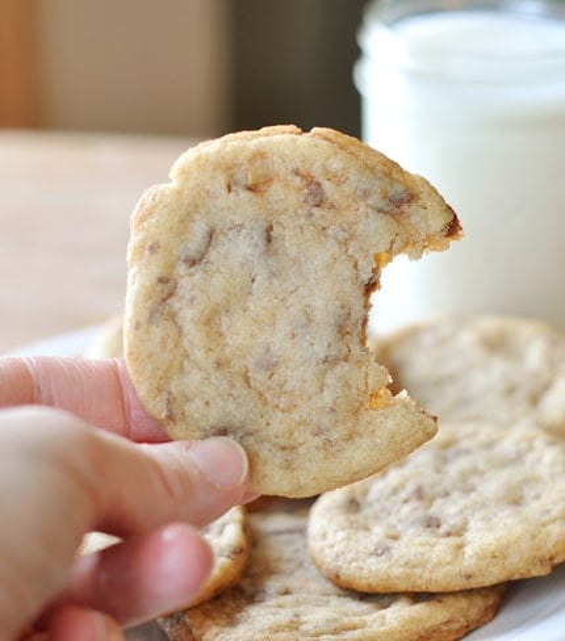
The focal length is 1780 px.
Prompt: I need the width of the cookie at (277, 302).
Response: 0.075 m.

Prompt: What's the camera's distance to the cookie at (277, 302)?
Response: 0.366 m.

